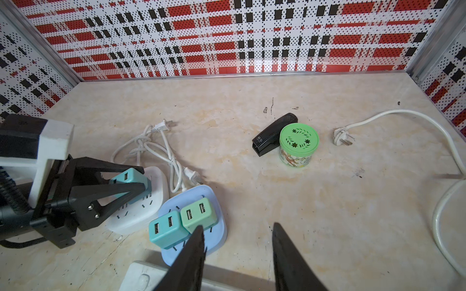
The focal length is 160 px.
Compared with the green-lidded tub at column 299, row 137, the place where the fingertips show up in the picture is lower.
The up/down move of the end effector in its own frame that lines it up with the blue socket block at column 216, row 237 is 0.135 m down.
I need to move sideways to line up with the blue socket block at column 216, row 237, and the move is 0.026 m to the left.
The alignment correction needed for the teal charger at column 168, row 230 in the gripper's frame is 0.083 m to the left and 0.098 m down.
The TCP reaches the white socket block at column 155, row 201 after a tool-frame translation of 0.135 m to the left, 0.124 m down and 0.146 m forward.
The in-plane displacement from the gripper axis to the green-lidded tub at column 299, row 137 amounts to 0.119 m to the right and 0.040 m down.
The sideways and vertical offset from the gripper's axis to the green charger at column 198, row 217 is 0.046 m to the left and 0.089 m down.
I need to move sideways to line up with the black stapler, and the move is 0.078 m to the right.
